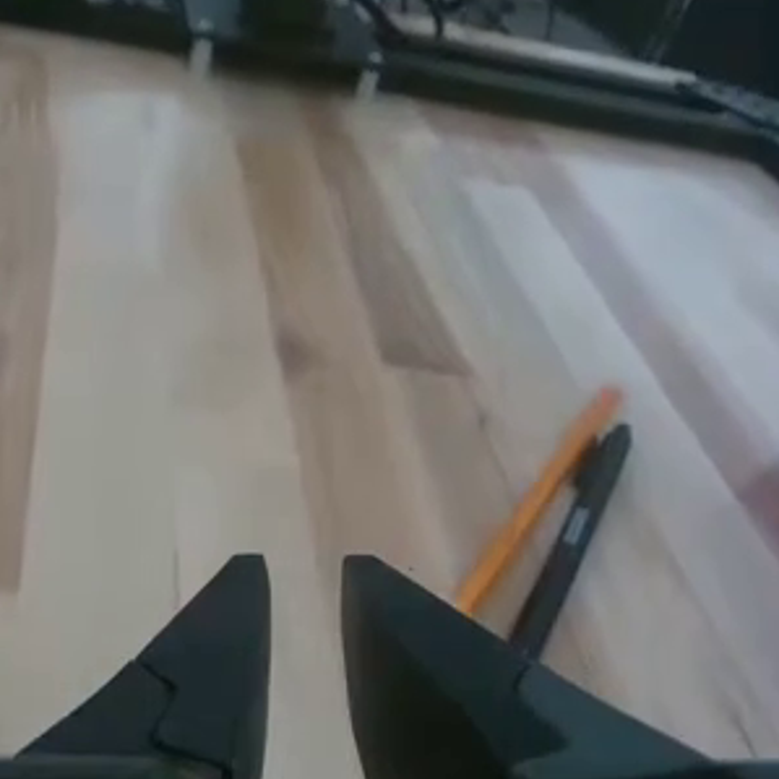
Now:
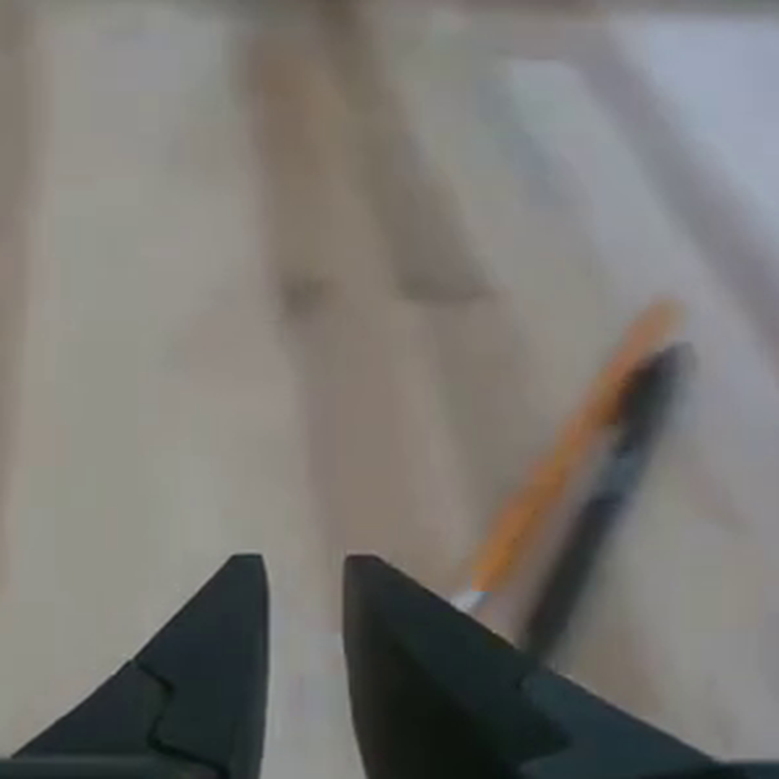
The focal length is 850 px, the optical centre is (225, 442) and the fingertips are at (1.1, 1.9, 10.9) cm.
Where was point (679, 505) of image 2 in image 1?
[630, 560]
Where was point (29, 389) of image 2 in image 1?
[52, 413]
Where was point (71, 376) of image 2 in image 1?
[90, 405]
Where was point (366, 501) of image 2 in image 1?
[359, 534]
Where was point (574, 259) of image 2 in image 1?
[534, 347]
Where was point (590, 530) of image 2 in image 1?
[557, 572]
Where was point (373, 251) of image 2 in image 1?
[360, 323]
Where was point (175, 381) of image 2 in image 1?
[184, 418]
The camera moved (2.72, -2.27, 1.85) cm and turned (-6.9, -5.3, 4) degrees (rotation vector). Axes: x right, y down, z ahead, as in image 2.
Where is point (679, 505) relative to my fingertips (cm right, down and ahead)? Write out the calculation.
In image 1: (630, 560)
Lens distortion: small
Without the rotation = (630, 560) rotated by (6.9, 5.3, -4) degrees = (732, 428)
Parallax in y = 428 - 505 = -77 px
Pixels from centre = 428 - 442 = -14 px
Depth = (focal length * move down - pixels from centre * move ahead) / parallax = (850 * (-2.27) - (-14) * 1.85) / (-77) = (-1929.5 - (-25.9)) / (-77) = -1903.6 / (-77) = 24.7 cm
Right of the camera = (x - centre x) * depth / focal length = (679 - 225) * 24.7 / 850 = 13.2 cm
Down from the camera = (y - centre y) * depth / focal length = (505 - 442) * 24.7 / 850 = 1.8 cm
Offset = (right, down, depth) - fingertips = (13.2, 1.8, 24.7) - (1.1, 1.9, 10.9) = (12.1, -0.1, 13.8) cm
Would the fingertips close on that exact spot? no
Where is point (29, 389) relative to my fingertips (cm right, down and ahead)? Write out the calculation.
In image 1: (52, 413)
Lens distortion: small
Without the rotation = (52, 413) rotated by (6.9, 5.3, -4) degrees = (126, 320)
Parallax in x = 126 - 29 = 97 px
Pixels from centre = 126 - 225 = -99 px
Depth = (focal length * move right - pixels from centre * move ahead) / parallax = (850 * 2.72 - (-99) * 1.85) / 97 = (2312 - (-183.15)) / 97 = 2495.15 / 97 = 25.7 cm
Right of the camera = (x - centre x) * depth / focal length = (29 - 225) * 25.7 / 850 = -5.9 cm
Down from the camera = (y - centre y) * depth / focal length = (389 - 442) * 25.7 / 850 = -1.6 cm
Offset = (right, down, depth) - fingertips = (-5.9, -1.6, 25.7) - (1.1, 1.9, 10.9) = (-7.0, -3.5, 14.8) cm
Would the fingertips close on that exact spot? no
